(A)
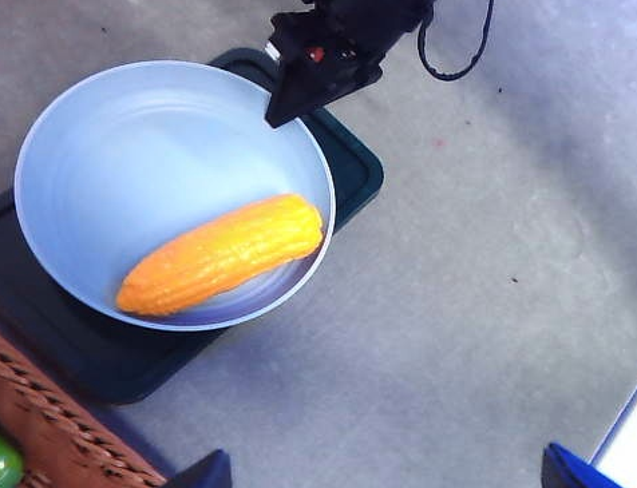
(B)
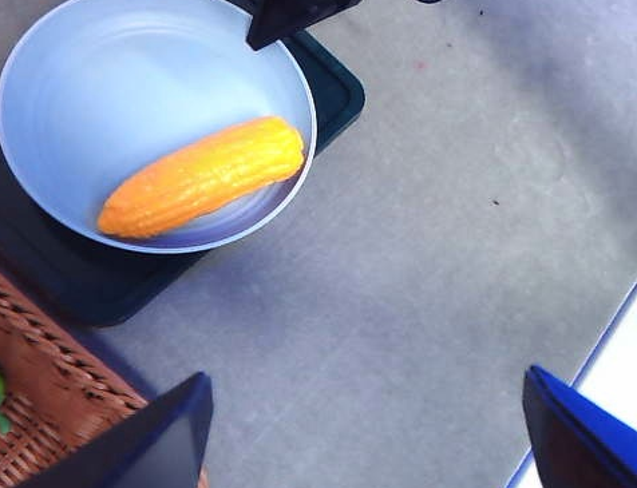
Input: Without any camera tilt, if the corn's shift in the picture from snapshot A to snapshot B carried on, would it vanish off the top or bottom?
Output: top
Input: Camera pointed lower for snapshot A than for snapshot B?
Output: no
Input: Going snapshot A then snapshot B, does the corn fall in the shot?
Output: no
